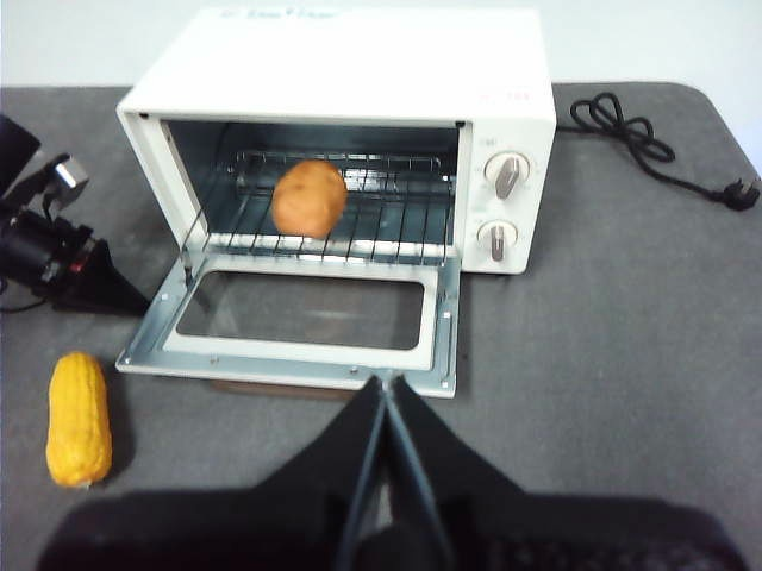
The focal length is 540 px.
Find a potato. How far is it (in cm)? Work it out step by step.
Location: (310, 196)
Endpoints: (304, 236), (314, 159)
Size in the image = sqrt((314 - 304)^2 + (236 - 159)^2) = 78 px
Physical size ≈ 7.4 cm
Depth = focal length * physical size / size in the image = 540 * 7.4 / 78 = 51.2 cm
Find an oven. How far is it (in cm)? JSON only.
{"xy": [357, 71], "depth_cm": 46.7}
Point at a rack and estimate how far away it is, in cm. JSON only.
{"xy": [357, 220], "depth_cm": 60.0}
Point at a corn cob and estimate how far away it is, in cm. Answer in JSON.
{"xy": [79, 419], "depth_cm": 42.8}
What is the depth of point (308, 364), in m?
0.477
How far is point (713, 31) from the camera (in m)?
0.769
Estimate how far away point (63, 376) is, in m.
0.462
